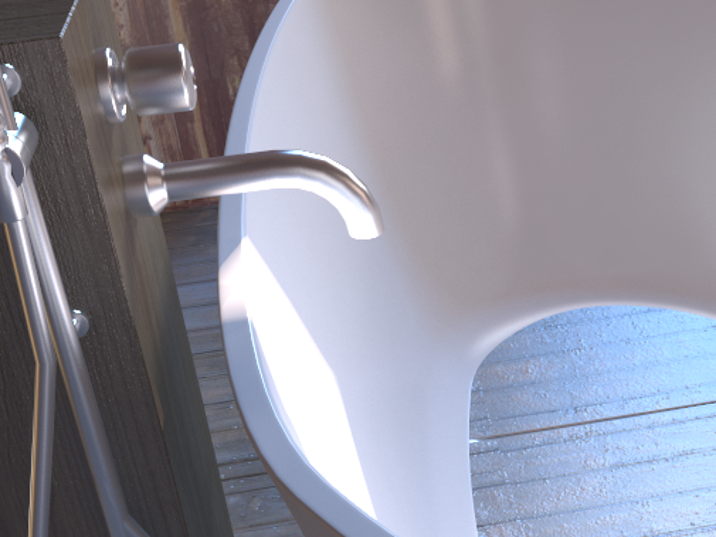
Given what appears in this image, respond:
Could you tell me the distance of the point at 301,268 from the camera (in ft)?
5.40

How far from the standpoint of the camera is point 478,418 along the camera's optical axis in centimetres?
212

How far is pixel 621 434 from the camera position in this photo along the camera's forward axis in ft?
6.67

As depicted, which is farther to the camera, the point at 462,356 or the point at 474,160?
the point at 474,160

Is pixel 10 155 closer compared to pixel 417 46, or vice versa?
pixel 10 155

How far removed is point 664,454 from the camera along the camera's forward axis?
197cm

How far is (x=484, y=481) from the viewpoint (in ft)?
6.48

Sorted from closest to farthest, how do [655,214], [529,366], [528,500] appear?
[528,500] → [529,366] → [655,214]

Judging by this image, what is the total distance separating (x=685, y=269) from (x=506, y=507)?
727 millimetres

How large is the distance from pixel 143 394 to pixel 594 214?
1469 millimetres

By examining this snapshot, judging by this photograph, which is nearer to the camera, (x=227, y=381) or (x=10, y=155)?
(x=10, y=155)

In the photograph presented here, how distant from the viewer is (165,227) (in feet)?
9.61

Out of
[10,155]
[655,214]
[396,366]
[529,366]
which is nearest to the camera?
[10,155]

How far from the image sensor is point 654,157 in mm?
2431

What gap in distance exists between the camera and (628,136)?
2.45m

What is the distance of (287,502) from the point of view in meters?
1.00

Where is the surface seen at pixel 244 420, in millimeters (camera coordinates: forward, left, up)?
(1054, 93, -126)

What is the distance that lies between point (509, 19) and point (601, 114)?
10.1 inches

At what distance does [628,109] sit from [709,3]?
25 centimetres

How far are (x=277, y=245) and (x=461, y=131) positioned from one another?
97cm

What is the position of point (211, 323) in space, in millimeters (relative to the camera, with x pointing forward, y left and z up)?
(2519, 284, -110)

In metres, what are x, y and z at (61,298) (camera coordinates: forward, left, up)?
(1.06, 0.24, -0.03)

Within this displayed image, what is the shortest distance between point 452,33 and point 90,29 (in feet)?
4.47
